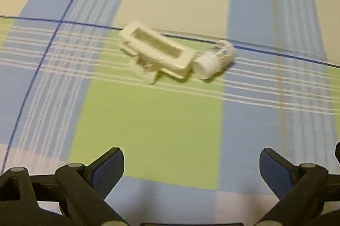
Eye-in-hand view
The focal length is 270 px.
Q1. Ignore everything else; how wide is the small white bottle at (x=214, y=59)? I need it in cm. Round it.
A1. roughly 3cm

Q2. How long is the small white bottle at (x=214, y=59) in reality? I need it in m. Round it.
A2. I'd guess 0.05m.

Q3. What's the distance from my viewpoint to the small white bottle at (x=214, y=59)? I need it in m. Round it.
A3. The small white bottle at (x=214, y=59) sits about 0.29m away.

